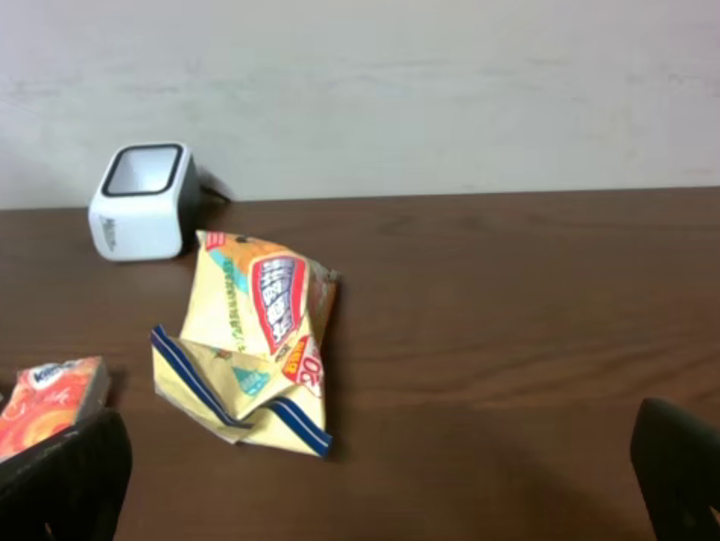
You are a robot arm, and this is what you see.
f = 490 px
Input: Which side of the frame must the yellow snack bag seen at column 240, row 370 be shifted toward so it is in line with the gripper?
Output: Right
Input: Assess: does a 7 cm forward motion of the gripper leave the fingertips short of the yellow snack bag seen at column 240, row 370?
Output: Yes
